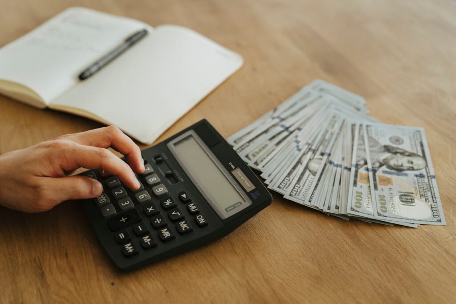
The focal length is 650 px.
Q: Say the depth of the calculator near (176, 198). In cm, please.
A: 59.5 cm
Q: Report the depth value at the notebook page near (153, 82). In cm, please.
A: 71.5 cm
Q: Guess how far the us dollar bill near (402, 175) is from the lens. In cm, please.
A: 64.5 cm
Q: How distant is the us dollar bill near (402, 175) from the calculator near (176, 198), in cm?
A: 22.6 cm
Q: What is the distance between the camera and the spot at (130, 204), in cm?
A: 58.4 cm
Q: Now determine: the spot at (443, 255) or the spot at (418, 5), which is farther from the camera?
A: the spot at (418, 5)
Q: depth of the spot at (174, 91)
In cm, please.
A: 71.3 cm
